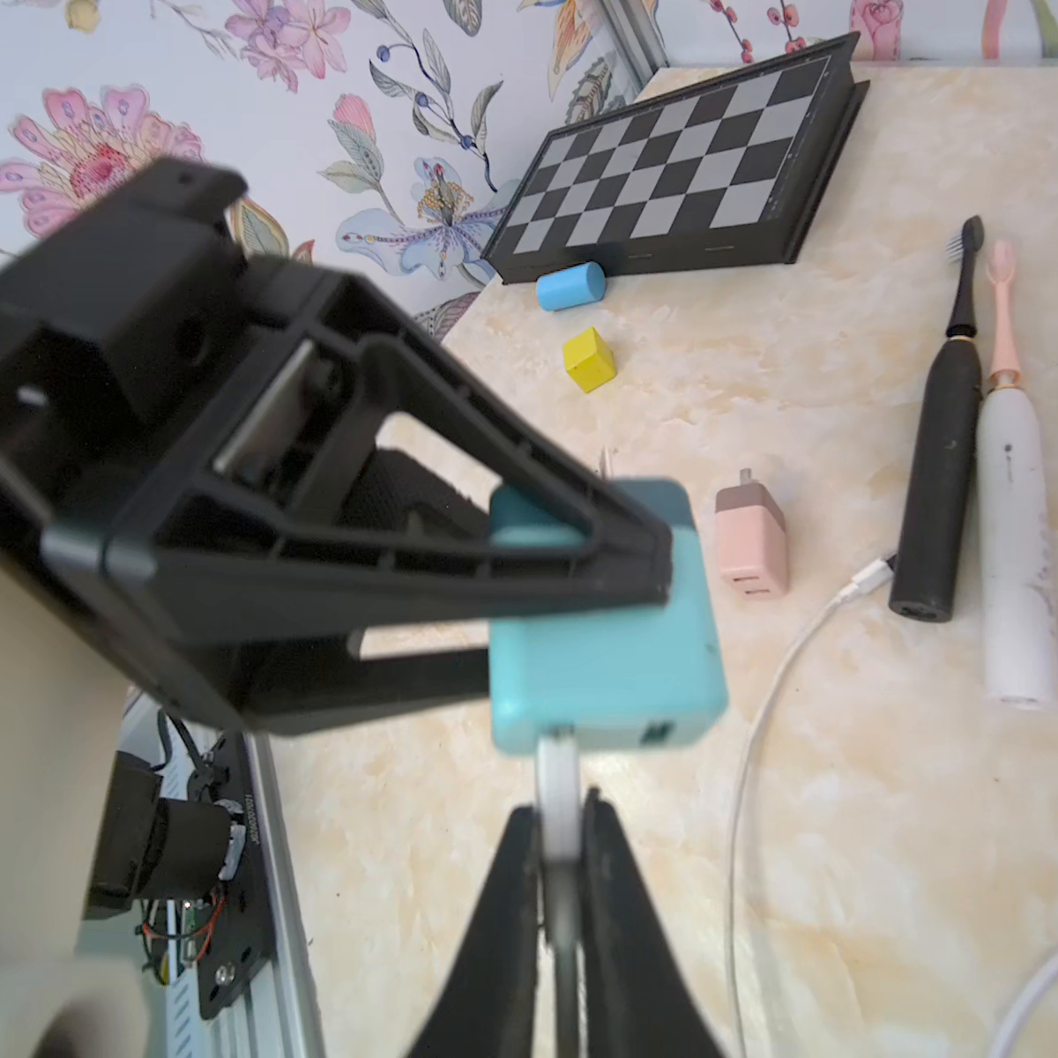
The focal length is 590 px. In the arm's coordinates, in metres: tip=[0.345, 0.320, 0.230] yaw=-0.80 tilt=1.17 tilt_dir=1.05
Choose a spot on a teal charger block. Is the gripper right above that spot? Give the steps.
Teal charger block: pixel (611, 674)
Where the gripper would land: (847, 921)
Offset right in the picture ≈ 0.014 m, ignoring height (the point only appears left of the landing spot because of the viewpoint)
Offset up in the picture ≈ 0.021 m
Picture right, in the arm's axes = (cos(yaw), sin(yaw)) = (cos(-0.80), sin(-0.80)) = (0.697, -0.717)
Picture up, in the arm's axes = (-sin(yaw), cos(yaw)) = (0.717, 0.697)
Move = offset right · picture right + offset up · picture up = 0.014 · (0.697, -0.717) + 0.021 · (0.717, 0.697) = (0.025, 0.005) m
Goal = tip + move = (0.345, 0.320) + (0.025, 0.005) = (0.370, 0.325) m
Length of the move = √(0.025² + 0.005²) = 0.025 m
Lined up (within 0.02 m)? 0.025 ≥ 0.02, so no
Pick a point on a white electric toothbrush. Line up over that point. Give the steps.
White electric toothbrush: pixel (1023, 648)
Where the gripper would land: (847, 921)
Offset right in the picture ≈ 0.091 m
Offset up in the picture ≈ 0.079 m
Picture right, in the arm's axes = (cos(yaw), sin(yaw)) = (cos(-0.80), sin(-0.80)) = (0.697, -0.717)
Picture up, in the arm's axes = (-sin(yaw), cos(yaw)) = (0.717, 0.697)
Move = offset right · picture right + offset up · picture up = 0.091 · (0.697, -0.717) + 0.079 · (0.717, 0.697) = (0.120, -0.010) m
Goal = tip + move = (0.345, 0.320) + (0.120, -0.010) = (0.465, 0.310) m
Length of the move = √(0.120² + (-0.010)²) = 0.120 m
Already lined up (within 0.02 m)? 0.120 ≥ 0.02, so no
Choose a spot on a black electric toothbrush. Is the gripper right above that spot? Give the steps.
Black electric toothbrush: pixel (935, 512)
Where the gripper would land: (847, 921)
Offset right in the picture ≈ 0.081 m
Offset up in the picture ≈ 0.141 m
Picture right, in the arm's axes = (cos(yaw), sin(yaw)) = (cos(-0.80), sin(-0.80)) = (0.697, -0.717)
Picture up, in the arm's axes = (-sin(yaw), cos(yaw)) = (0.717, 0.697)
Move = offset right · picture right + offset up · picture up = 0.081 · (0.697, -0.717) + 0.141 · (0.717, 0.697) = (0.158, 0.040) m
Goal = tip + move = (0.345, 0.320) + (0.158, 0.040) = (0.503, 0.360) m
Length of the move = √(0.158² + 0.040²) = 0.163 m
Lined up (within 0.02 m)? 0.163 ≥ 0.02, so no
